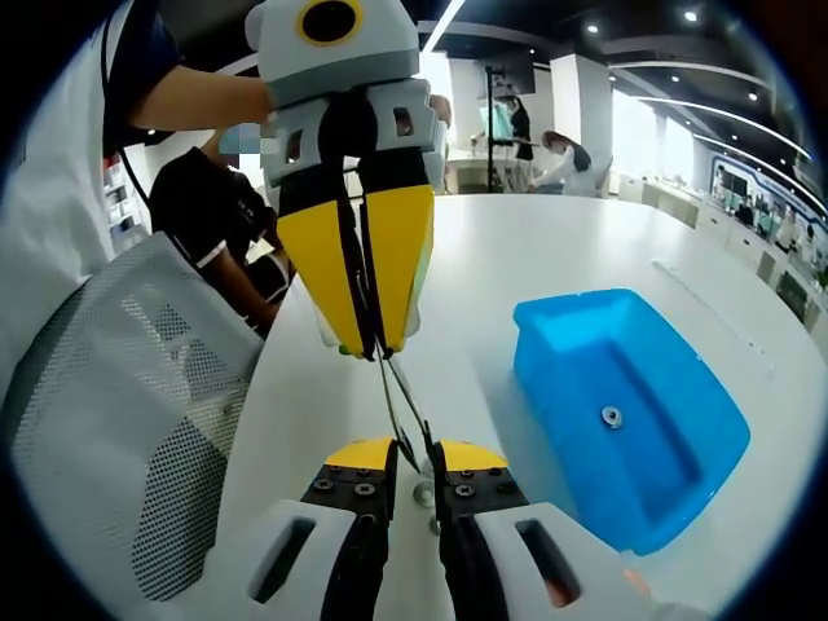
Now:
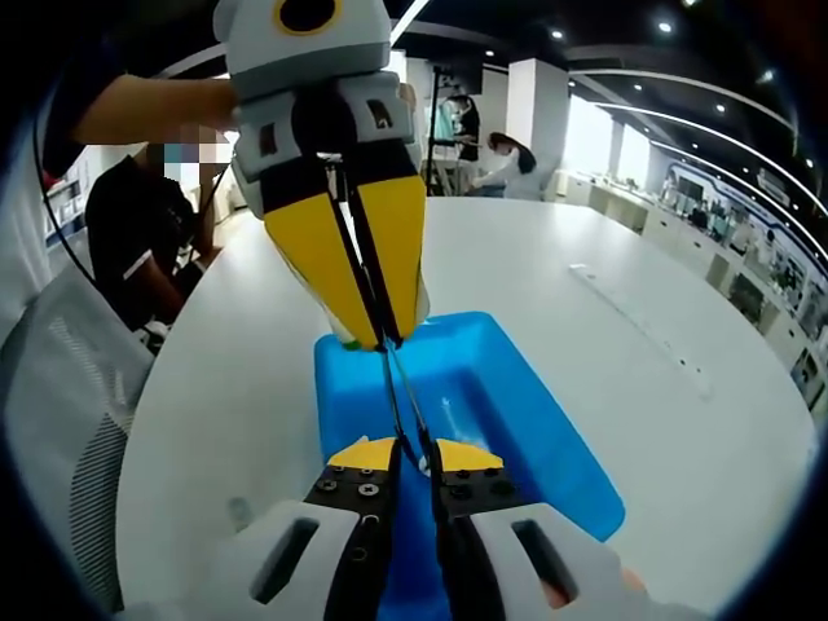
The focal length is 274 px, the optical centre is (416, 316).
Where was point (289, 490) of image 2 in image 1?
hidden
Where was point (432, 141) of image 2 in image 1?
[492, 141]
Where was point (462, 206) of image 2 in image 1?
[544, 203]
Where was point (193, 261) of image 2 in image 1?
[266, 255]
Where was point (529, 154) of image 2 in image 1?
[584, 152]
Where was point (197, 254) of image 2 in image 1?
[270, 247]
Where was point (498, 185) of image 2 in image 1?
[556, 184]
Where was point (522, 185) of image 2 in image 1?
[578, 184]
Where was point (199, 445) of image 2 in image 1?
[355, 431]
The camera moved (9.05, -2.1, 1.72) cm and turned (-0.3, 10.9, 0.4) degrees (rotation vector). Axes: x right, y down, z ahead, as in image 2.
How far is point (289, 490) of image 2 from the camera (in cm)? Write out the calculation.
In image 1: hidden, so can't triangulate
Depth by eye ≈ 12.9 cm
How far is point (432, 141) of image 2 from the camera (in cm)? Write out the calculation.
In image 1: (492, 141)
Lens distortion: too large to triangulate
Depth by eye ≈ 152.7 cm
